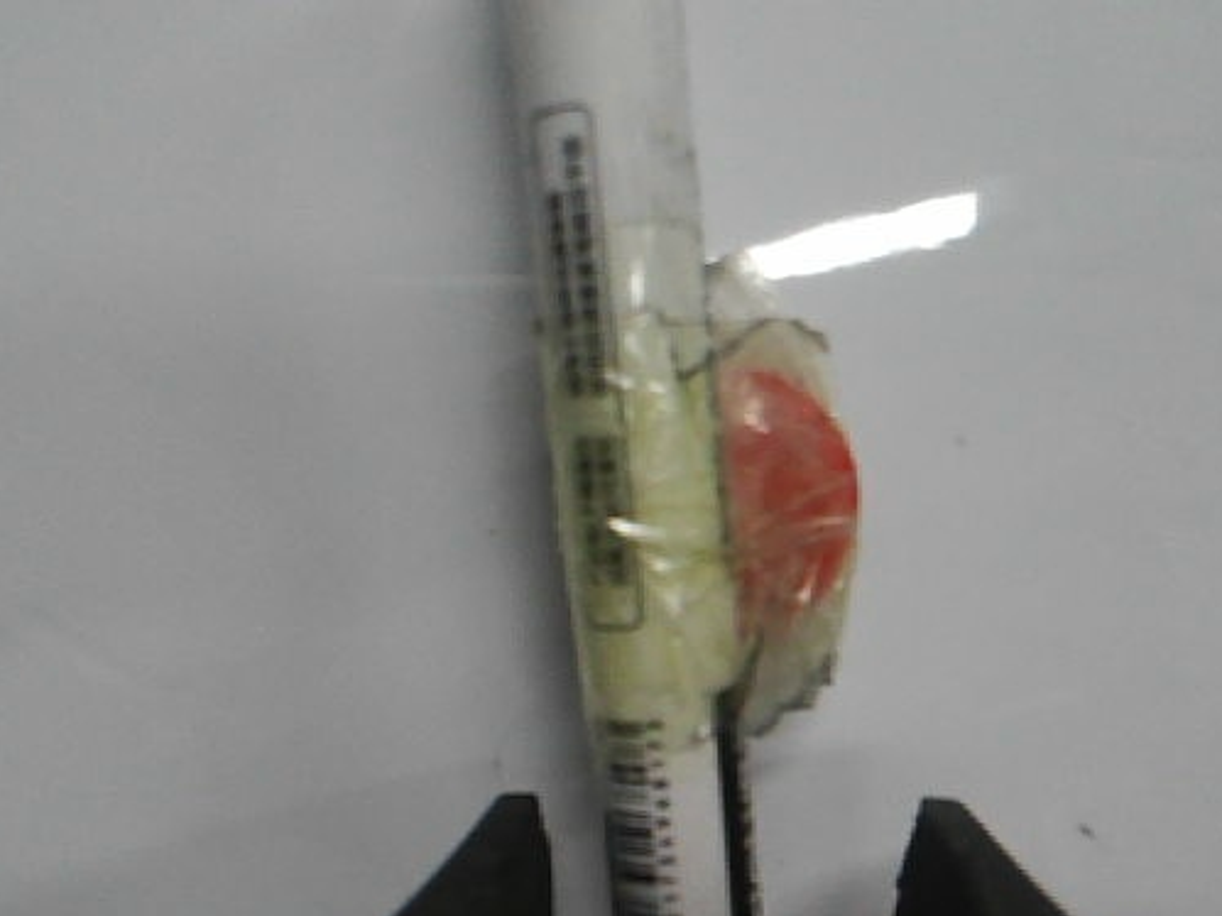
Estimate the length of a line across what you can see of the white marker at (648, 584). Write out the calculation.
Real span ≈ 1.5 cm
Edge pixels: (570, 592), (731, 576)
Span in the image = √((731 − 570)² + (592 − 576)²) = 162 px
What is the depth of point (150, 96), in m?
0.12
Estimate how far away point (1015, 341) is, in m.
0.13
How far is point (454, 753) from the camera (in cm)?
13.1
